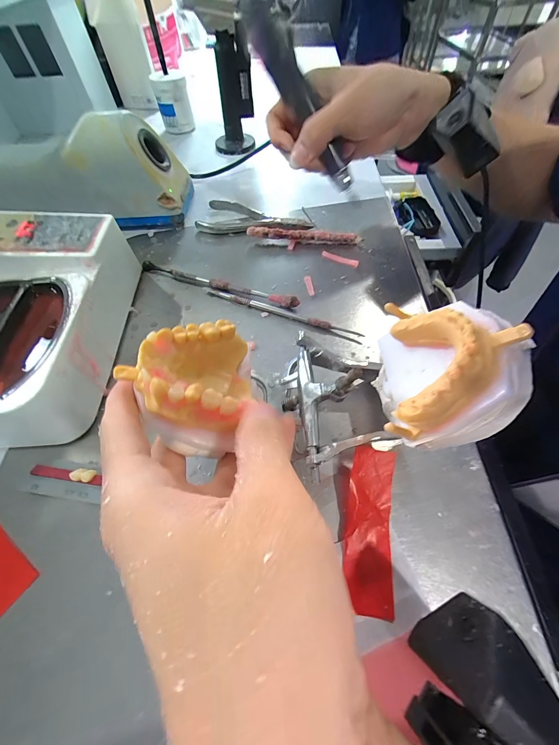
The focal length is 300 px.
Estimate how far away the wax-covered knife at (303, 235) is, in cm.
31.6
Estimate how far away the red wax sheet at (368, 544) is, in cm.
16.4
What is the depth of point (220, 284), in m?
0.278
